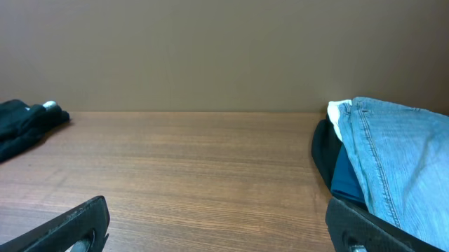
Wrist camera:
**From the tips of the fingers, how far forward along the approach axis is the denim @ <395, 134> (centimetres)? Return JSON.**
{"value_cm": 28.9}

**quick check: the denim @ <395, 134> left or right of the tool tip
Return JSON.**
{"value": "right"}

